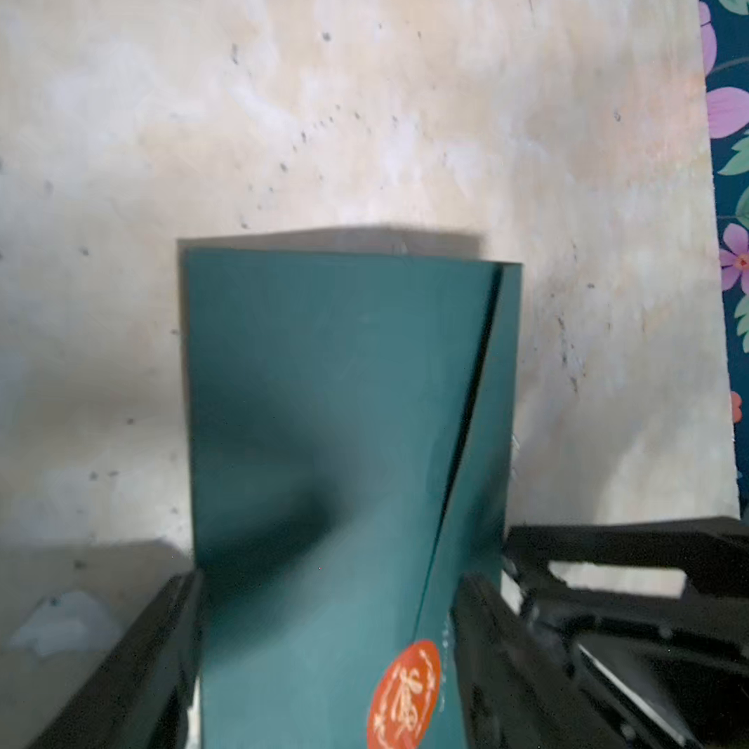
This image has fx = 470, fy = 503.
Sliding the dark green envelope at (354, 356) over to the orange round sticker at (411, 684) would move it in the image in this vertical direction: down.
Increasing the gripper's distance from the orange round sticker at (411, 684) requires a lateral move to the left.
